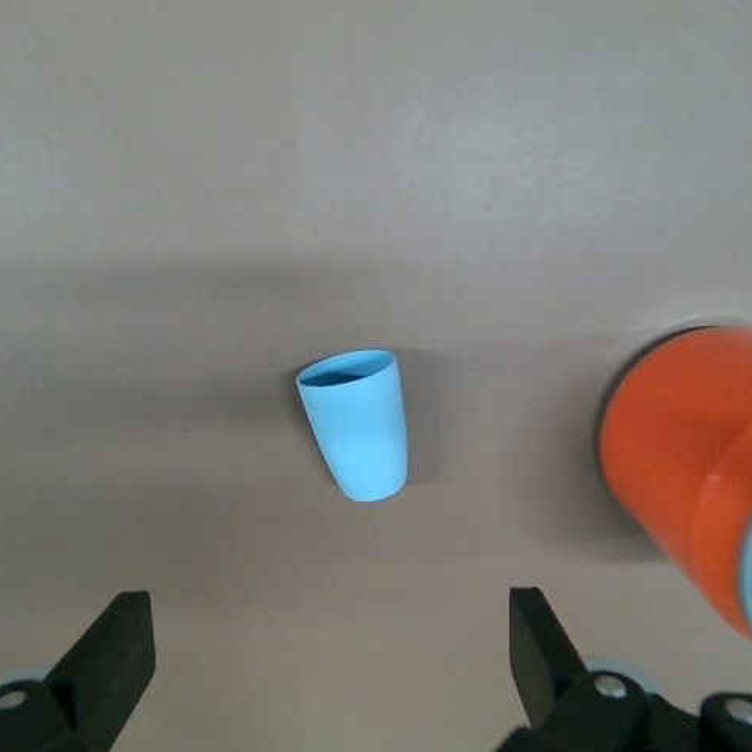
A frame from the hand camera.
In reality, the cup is 72mm wide.
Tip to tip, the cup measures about 122mm.
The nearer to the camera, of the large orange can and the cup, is the large orange can.
